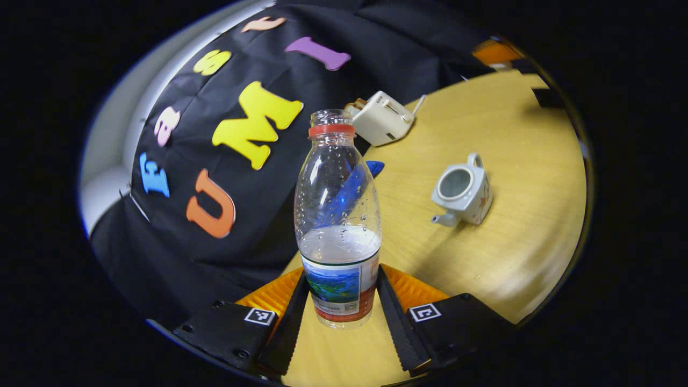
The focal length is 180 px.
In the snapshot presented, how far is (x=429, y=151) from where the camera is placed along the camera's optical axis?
34.2 cm

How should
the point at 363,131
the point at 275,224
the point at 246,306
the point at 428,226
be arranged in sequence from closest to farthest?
the point at 246,306 → the point at 428,226 → the point at 363,131 → the point at 275,224

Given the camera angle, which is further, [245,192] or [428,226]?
[245,192]

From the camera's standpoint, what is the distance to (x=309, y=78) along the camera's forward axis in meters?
0.50

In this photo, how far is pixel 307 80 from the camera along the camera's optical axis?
50.4cm

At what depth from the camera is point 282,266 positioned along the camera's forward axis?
0.72 meters

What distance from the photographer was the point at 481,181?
127mm

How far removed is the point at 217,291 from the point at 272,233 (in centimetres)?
48.5

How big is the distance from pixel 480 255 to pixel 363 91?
707mm

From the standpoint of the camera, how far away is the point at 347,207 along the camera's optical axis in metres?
0.09

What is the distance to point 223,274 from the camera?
636mm

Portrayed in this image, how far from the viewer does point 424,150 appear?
14.23 inches

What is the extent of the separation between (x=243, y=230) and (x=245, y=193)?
0.18 m

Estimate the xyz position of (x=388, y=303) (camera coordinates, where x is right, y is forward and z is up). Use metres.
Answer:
(0.028, 0.084, -0.075)

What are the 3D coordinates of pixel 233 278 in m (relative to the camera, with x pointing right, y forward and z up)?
(-0.567, 0.657, -0.473)

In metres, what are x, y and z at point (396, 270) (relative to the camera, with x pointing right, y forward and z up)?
(0.042, 0.121, -0.066)

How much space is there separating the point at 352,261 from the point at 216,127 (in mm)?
770

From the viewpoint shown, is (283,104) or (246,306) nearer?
(246,306)

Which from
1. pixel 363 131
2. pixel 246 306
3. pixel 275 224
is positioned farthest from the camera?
pixel 275 224

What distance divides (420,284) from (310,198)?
98mm

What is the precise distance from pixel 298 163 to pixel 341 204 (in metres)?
0.55

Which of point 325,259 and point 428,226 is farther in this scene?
point 428,226

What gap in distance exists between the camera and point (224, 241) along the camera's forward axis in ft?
2.06
